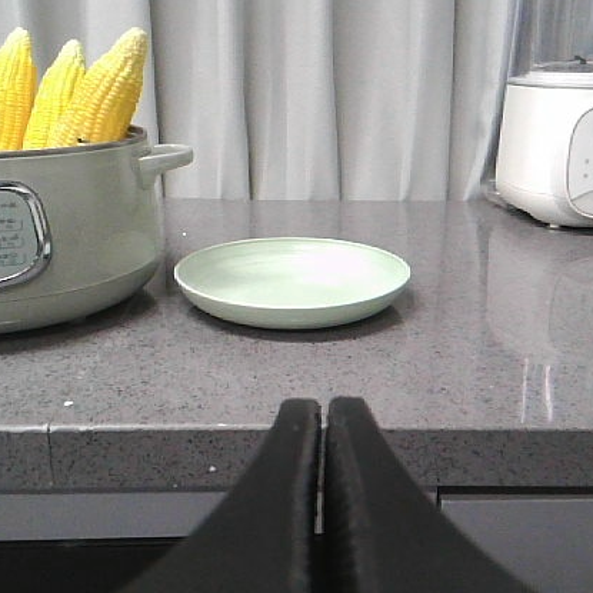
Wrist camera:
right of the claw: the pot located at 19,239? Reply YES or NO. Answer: NO
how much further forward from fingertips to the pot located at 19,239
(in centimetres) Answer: ~33.9 centimetres
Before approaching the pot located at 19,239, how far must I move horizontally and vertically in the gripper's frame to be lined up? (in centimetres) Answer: 19.5 centimetres to the left, 7.4 centimetres down
